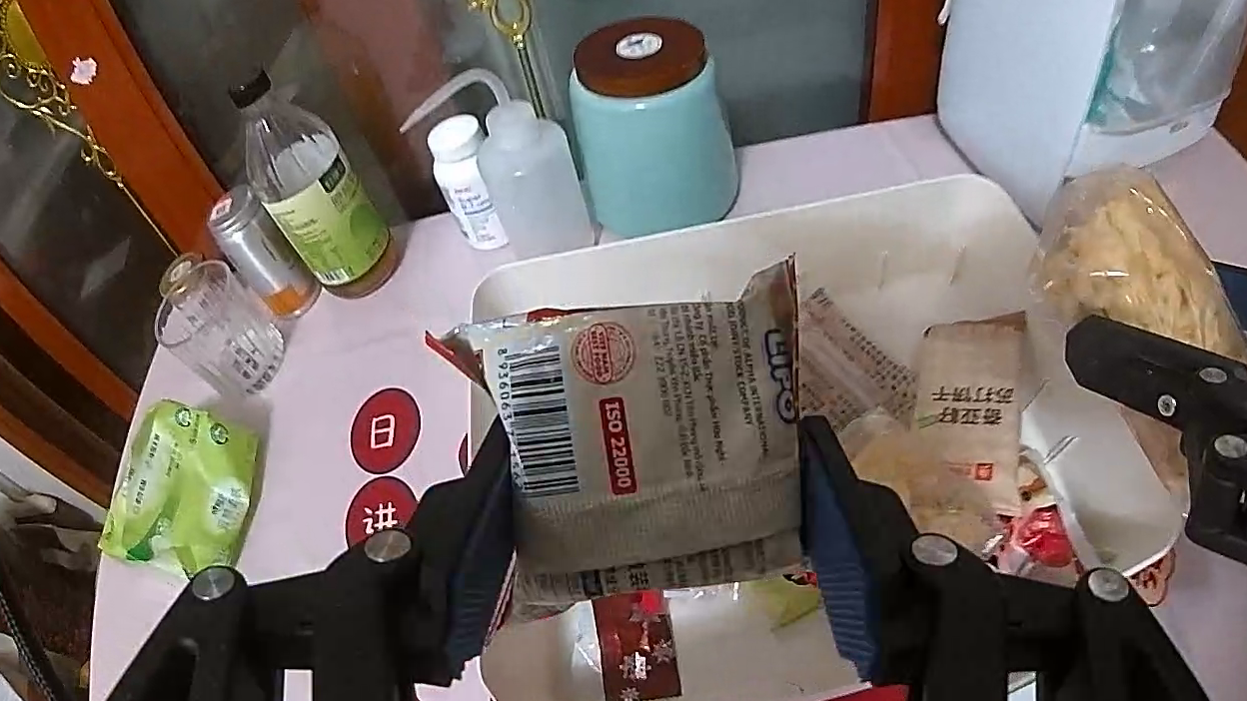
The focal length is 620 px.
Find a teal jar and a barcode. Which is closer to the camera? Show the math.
Teal jar: at (652, 134), depth ≈ 37.4 cm
Barcode: at (541, 419), depth ≈ 10.1 cm
Depths: 10.1 < 37.4
Answer: barcode
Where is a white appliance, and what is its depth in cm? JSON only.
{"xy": [1057, 39], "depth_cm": 29.2}
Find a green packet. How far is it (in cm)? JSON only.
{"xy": [183, 488], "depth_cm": 31.2}
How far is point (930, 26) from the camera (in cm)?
46.0
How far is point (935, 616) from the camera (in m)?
0.062
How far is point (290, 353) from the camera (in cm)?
42.8
